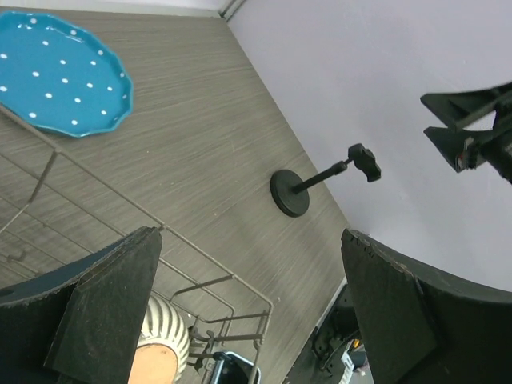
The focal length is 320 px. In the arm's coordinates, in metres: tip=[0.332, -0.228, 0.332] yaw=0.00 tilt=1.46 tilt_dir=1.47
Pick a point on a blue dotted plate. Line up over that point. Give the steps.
Blue dotted plate: pixel (65, 83)
Spot straight below the gripper: (76, 320)
Error right in the picture ~ -0.103 m
Error up in the picture ~ 0.305 m
Picture right, in the arm's axes = (cos(yaw), sin(yaw)) = (cos(0.00), sin(0.00)) = (1.000, 0.000)
Picture up, in the arm's axes = (-sin(yaw), cos(yaw)) = (0.000, 1.000)
Move = error right * picture right + error up * picture up = -0.103 * (1.000, 0.000) + 0.305 * (0.000, 1.000) = (-0.103, 0.305) m
Target = tip + move = (0.332, -0.228) + (-0.103, 0.305) = (0.229, 0.077) m
Length of the move = sqrt((-0.103)**2 + 0.305**2) = 0.322 m
Lined up to begin with (within 0.02 m)? 0.322 >= 0.02, so no
